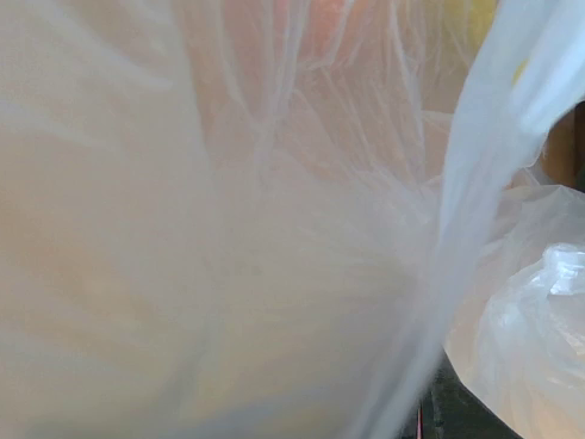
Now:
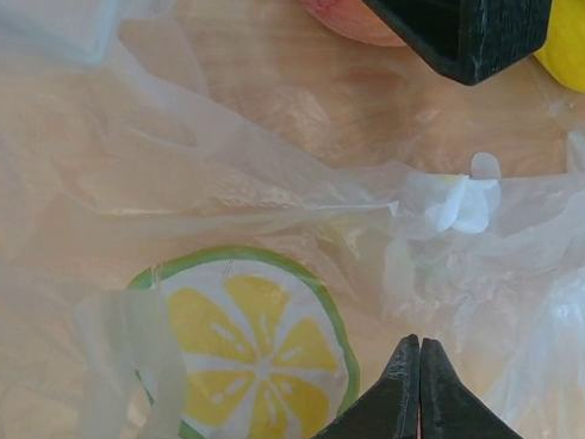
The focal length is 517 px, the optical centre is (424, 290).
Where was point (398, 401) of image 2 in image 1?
on the gripper
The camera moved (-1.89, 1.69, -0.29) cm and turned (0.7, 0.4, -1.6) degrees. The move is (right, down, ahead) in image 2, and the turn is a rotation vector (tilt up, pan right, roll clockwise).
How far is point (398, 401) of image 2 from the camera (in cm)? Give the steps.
Match in image 1: it moves with the camera, so can't triangulate
Depth ≈ 9.7 cm
